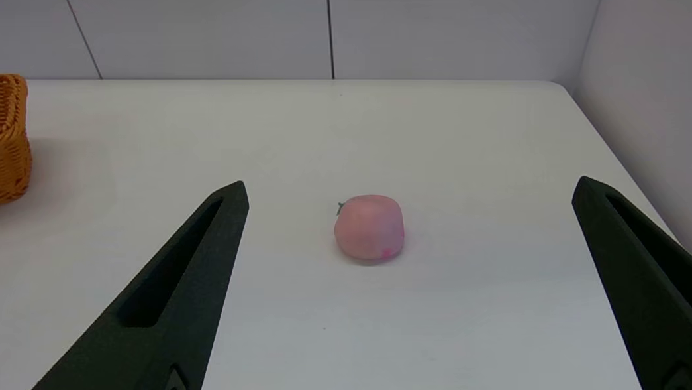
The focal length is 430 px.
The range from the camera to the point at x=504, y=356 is 32.0 cm.
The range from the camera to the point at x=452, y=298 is 36.3 cm.
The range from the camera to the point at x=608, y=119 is 59.8 cm.
